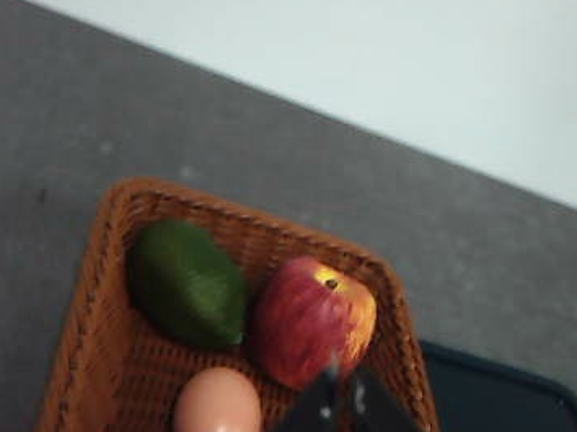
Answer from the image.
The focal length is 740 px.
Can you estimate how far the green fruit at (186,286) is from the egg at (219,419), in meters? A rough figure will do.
0.08 meters
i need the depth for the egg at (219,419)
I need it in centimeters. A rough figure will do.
36 centimeters
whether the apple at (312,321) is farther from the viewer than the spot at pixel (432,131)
No
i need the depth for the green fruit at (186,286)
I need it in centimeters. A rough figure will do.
41 centimeters
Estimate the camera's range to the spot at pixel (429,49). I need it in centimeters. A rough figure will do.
76 centimeters
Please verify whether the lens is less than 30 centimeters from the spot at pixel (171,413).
No
